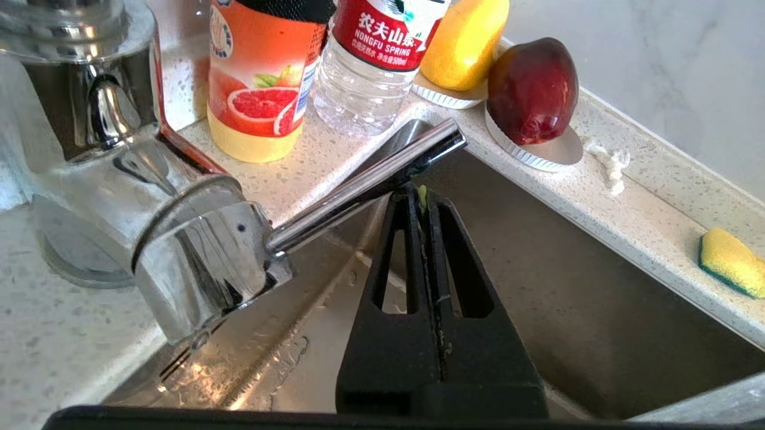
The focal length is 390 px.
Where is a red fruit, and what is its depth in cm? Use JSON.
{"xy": [532, 100], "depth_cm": 33.5}
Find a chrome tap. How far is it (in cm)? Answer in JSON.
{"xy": [147, 220], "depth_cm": 12.1}
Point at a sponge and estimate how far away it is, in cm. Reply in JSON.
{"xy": [729, 261], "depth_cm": 34.6}
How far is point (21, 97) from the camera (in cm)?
10.9
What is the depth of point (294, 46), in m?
0.193
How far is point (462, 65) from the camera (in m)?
0.361
